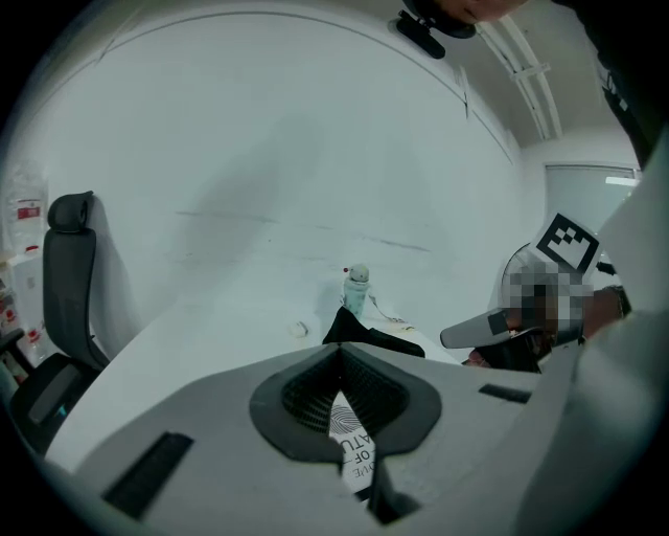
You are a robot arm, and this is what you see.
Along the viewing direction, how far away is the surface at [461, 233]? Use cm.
75.5
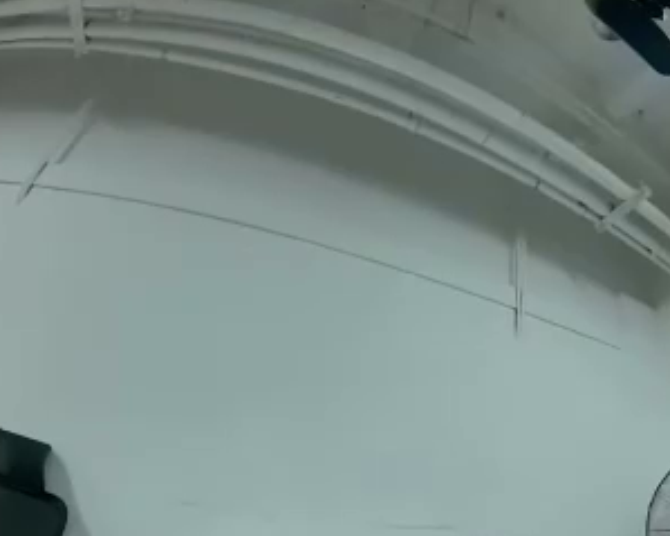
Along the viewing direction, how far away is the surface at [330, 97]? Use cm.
165.5
